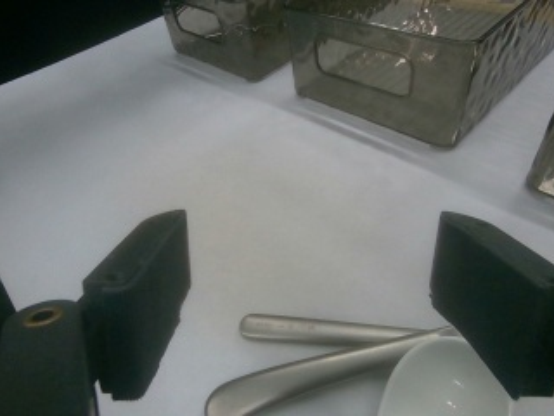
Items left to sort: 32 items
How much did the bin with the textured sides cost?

Can't tell from the photo.

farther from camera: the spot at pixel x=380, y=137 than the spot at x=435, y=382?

yep

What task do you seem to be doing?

Possibly sorting utensils into bins.

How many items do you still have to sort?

You have 32 items left to sort.

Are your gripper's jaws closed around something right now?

No, your jaws are open with nothing held between them.

